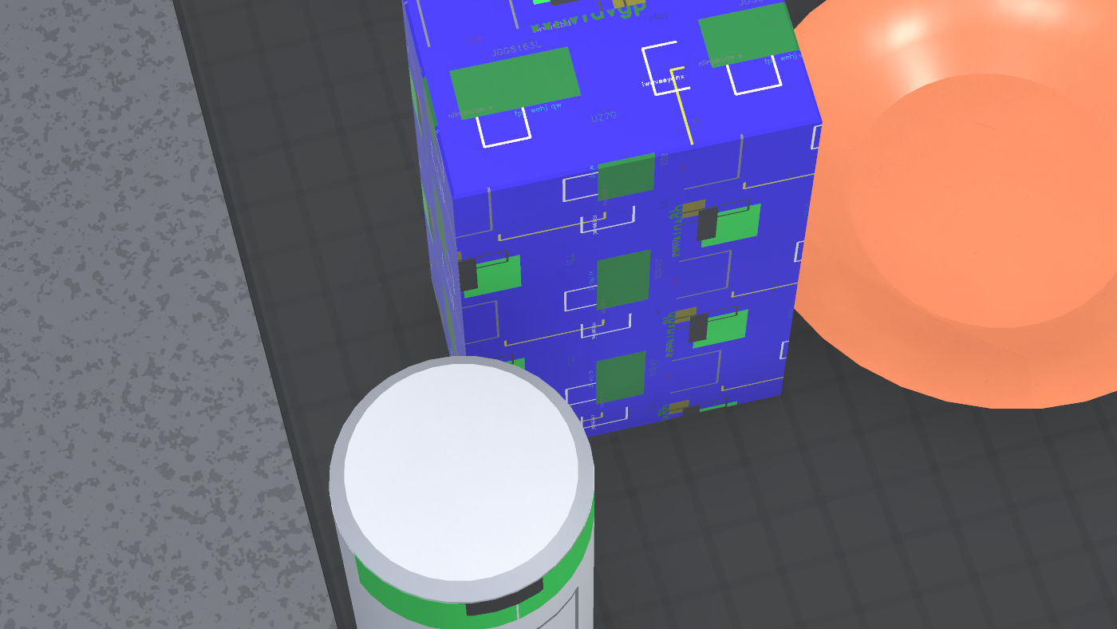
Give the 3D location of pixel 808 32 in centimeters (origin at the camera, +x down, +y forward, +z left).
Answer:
(-8.6, 89.0, -7.6)

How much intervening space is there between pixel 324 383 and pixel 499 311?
115mm

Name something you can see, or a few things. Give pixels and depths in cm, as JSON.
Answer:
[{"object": "can", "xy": [465, 501], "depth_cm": 71.7}]

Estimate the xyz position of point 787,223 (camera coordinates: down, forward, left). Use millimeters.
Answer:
(-24, 757, -60)

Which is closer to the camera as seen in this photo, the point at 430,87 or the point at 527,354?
the point at 430,87

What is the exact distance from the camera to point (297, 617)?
148.5cm

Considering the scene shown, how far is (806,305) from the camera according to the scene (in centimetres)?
85.1

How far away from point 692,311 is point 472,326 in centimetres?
6.4

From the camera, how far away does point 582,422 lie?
845mm

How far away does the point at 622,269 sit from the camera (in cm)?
75.9

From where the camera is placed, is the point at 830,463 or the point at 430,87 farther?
the point at 830,463

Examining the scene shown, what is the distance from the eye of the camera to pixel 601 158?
0.706 m

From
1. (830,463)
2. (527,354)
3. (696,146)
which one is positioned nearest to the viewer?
(696,146)

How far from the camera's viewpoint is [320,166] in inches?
35.27

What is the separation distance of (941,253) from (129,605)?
71.6 cm

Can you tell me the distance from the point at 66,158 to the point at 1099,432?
0.866m

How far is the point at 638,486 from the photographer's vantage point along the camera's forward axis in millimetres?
850

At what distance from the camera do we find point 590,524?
2.394 feet
